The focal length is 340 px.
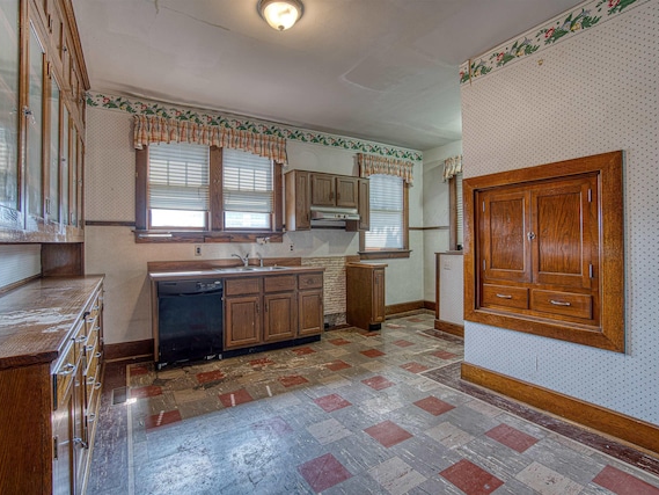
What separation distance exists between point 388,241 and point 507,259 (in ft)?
9.85

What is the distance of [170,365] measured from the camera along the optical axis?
345cm

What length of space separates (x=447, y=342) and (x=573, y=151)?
2626 mm

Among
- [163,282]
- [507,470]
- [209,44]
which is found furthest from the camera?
[163,282]

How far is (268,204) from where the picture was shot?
4.58m

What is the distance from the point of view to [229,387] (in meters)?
2.96

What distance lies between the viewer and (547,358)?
257 centimetres

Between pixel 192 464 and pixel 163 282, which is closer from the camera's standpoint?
pixel 192 464

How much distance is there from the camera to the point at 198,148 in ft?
13.4

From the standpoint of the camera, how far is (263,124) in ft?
14.8

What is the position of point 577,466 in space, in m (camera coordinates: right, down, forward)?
(1.38, 1.22, 1.93)

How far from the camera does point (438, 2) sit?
2319mm

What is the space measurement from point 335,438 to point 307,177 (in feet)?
10.5

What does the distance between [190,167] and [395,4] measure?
9.21 feet

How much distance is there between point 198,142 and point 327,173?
1721 millimetres

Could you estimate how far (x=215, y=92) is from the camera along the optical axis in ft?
11.8

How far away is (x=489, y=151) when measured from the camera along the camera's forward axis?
2.91 meters

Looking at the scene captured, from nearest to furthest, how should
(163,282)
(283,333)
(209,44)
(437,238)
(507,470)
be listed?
1. (507,470)
2. (209,44)
3. (163,282)
4. (283,333)
5. (437,238)

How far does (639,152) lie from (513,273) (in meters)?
1.12

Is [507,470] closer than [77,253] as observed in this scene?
Yes

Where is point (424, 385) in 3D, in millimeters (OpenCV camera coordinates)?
(831, 1210, 3013)

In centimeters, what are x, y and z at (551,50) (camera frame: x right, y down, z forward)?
(162, -144, 253)

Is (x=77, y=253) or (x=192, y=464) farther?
(x=77, y=253)
